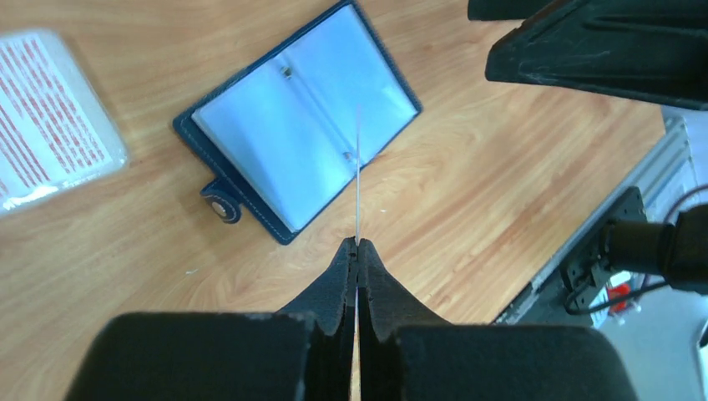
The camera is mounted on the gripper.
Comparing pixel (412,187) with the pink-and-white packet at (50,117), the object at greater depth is pixel (412,187).
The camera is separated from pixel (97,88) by 19.1 centimetres.
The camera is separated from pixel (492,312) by 35.4 centimetres.
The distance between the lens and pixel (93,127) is 16.7 centimetres.
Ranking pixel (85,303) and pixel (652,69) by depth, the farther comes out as pixel (85,303).
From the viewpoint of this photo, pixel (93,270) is 19.1 centimetres away.
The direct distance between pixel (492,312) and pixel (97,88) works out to 35.8 centimetres.
